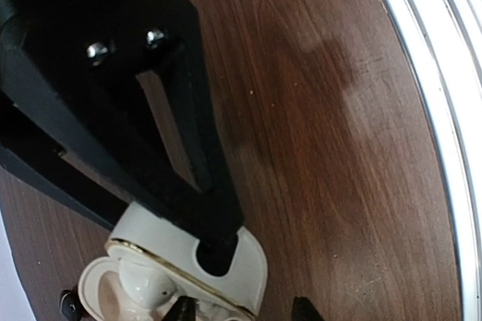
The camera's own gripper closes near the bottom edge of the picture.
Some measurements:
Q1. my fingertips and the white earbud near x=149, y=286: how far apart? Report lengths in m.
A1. 0.035 m

